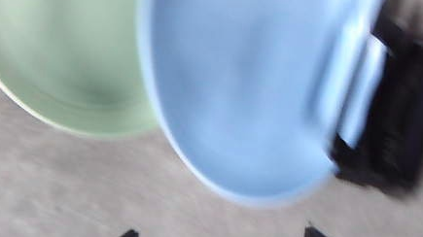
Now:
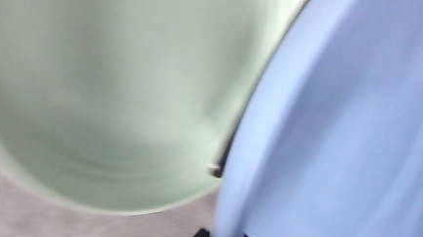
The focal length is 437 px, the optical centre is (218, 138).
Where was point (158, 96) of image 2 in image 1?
[112, 54]
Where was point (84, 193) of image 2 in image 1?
[58, 117]
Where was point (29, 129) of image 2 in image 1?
[13, 62]
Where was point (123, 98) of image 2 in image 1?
[84, 53]
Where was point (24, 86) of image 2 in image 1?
[8, 32]
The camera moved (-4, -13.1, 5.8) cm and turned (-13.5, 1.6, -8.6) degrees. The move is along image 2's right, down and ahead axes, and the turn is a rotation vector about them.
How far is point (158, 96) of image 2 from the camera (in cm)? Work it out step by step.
In image 1: (112, 54)
Lens distortion: small
Corrected for the turn = (112, 54) rotated by (13.5, -1.6, 8.6) degrees = (113, -79)
Parallax in y = -79 - 96 = -175 px
Pixels from centre = -79 - 138 = -217 px
Depth = (focal length · move down - pixels from centre · move ahead) / parallax = (437 · (-13.1) - (-217) · 5.8) / (-175) = (-5724.7 - (-1258.6)) / (-175) = -4466.1 / (-175) = 25.5 cm
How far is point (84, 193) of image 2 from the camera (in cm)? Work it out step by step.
In image 1: (58, 117)
Lens distortion: small
Corrected for the turn = (58, 117) rotated by (13.5, -1.6, 8.6) degrees = (49, -16)
Parallax in y = -16 - 193 = -209 px
Pixels from centre = -16 - 138 = -154 px
Depth = (focal length · move down - pixels from centre · move ahead) / parallax = (437 · (-13.1) - (-154) · 5.8) / (-209) = (-5724.7 - (-893.2)) / (-209) = -4831.5 / (-209) = 23.1 cm
